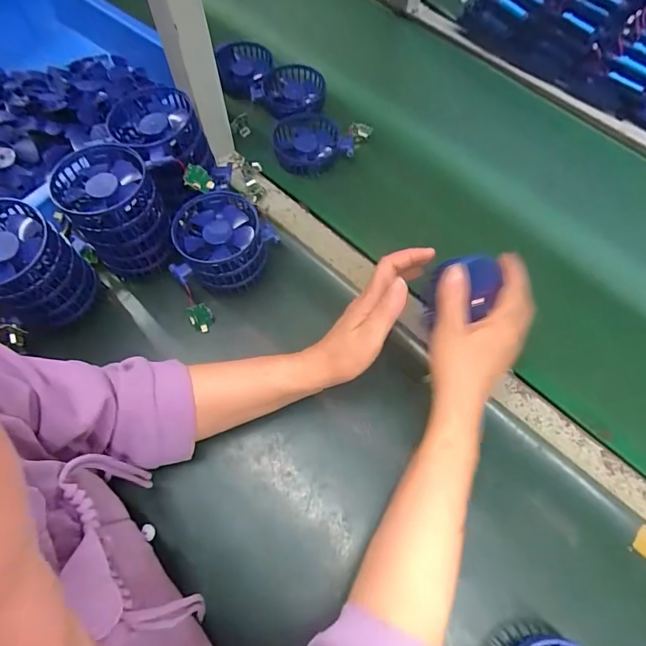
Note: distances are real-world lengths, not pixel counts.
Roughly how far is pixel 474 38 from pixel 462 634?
2.608 ft

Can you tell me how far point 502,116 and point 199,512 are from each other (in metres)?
0.61

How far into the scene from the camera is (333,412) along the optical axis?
46.8 cm

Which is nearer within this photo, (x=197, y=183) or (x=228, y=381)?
(x=228, y=381)

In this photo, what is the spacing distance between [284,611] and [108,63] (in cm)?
70.2

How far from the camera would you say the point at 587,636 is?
0.38 meters

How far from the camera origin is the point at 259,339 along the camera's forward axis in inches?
19.76

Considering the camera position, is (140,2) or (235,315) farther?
(140,2)

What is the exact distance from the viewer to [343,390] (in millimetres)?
482

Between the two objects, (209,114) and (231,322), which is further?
(209,114)

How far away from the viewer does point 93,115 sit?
20.31 inches

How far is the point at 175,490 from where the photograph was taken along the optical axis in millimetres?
425

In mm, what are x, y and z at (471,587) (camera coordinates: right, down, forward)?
(131, 233, 395)

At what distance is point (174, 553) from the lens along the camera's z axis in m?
0.41

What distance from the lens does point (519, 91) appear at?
0.61m

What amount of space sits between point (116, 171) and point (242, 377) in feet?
0.82

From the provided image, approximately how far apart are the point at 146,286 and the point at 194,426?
0.20 m

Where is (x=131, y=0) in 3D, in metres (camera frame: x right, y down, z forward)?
(-0.309, -0.519, 0.723)

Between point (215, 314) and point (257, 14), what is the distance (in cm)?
59.6

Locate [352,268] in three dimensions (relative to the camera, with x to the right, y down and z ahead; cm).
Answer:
(3.5, -6.5, 53.6)

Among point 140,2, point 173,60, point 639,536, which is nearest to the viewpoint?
point 639,536

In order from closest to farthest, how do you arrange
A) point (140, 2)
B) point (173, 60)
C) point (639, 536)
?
point (639, 536)
point (173, 60)
point (140, 2)

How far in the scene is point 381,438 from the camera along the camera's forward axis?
0.45 m
